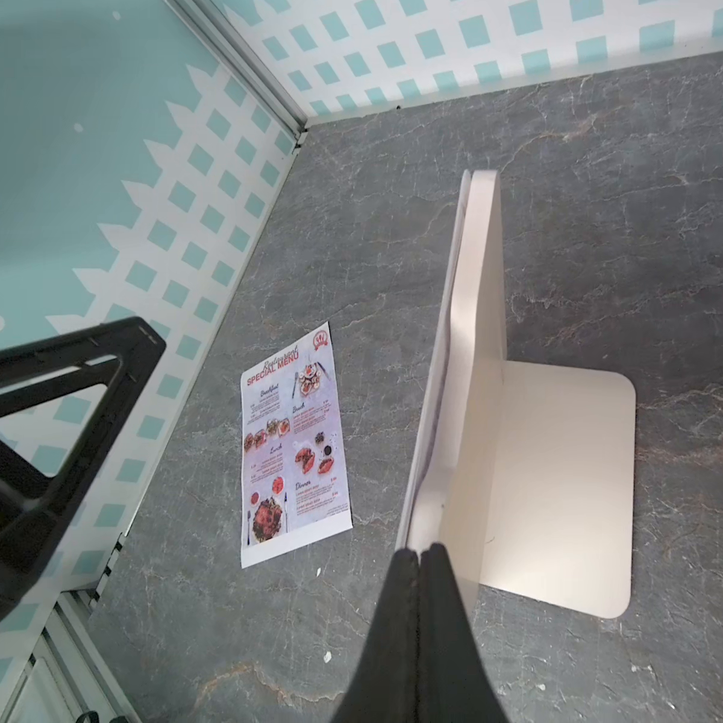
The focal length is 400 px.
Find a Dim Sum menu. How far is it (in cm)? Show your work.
Location: (293, 475)
Edges: (279, 352), (296, 547)
Size in pixels = sqrt((296 - 279)**2 + (547 - 352)**2) = 196 px
Actual size ~ 20.6 cm
Depth = focal length * actual size / size in pixels = 400 * 20.6 / 196 = 42.0 cm
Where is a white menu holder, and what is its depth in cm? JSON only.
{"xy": [519, 493], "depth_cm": 30.2}
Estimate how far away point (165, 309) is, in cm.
58.7
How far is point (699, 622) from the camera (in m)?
0.23
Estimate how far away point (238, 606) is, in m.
0.39
